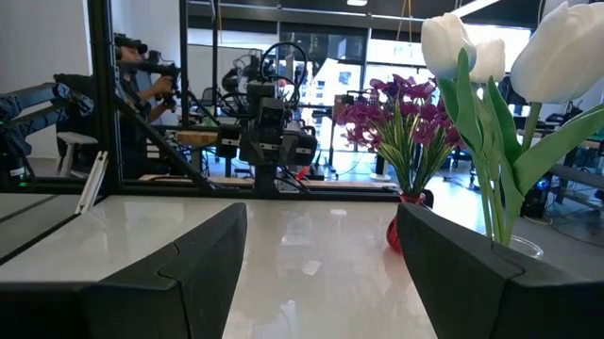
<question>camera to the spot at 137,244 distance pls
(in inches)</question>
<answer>20 inches</answer>
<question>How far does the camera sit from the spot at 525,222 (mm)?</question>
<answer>2963 millimetres</answer>
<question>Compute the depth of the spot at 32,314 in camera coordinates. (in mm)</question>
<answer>33 millimetres</answer>
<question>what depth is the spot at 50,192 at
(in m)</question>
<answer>0.71 metres</answer>
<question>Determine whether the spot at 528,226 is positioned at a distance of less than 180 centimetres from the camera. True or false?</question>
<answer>False</answer>
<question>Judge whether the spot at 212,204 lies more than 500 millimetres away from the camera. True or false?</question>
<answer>True</answer>
